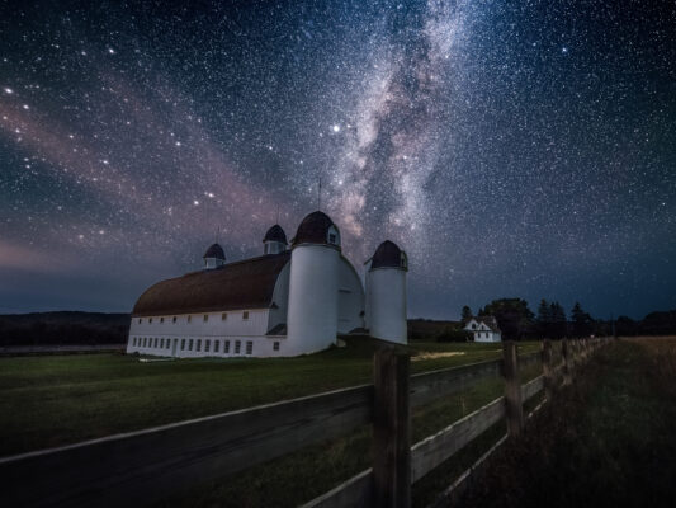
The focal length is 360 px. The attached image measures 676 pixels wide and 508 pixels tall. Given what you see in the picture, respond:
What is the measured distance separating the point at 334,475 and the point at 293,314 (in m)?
24.4

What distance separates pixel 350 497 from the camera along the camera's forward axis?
222 centimetres

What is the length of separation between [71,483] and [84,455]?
0.08m

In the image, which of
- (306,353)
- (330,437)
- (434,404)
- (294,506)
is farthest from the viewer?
(306,353)

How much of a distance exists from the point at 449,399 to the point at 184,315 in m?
37.5

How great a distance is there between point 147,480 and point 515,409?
5055 millimetres

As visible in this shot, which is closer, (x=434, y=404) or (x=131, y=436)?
(x=131, y=436)

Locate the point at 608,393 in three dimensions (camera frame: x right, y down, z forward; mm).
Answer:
(5949, 3076, 7743)

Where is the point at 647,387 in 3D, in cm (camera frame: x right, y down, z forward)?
(695, 302, 787)

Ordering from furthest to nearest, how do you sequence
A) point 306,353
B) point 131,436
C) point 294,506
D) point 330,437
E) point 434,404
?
point 306,353, point 434,404, point 294,506, point 330,437, point 131,436

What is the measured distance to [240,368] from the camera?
18.7 meters

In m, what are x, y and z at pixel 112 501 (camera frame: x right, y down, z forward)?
(-0.75, 0.82, 1.21)

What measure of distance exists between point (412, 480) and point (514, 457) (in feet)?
6.60

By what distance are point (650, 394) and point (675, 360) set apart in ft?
23.0

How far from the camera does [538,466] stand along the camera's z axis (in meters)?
3.81

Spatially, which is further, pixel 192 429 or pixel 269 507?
pixel 269 507

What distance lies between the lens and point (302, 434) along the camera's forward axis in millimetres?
1977

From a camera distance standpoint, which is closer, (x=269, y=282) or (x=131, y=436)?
(x=131, y=436)

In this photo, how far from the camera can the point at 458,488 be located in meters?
3.26

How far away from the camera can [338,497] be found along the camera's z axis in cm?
210

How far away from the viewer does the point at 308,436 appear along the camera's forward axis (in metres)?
2.04

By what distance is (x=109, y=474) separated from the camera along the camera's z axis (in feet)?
3.90

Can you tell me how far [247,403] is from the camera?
8513 millimetres
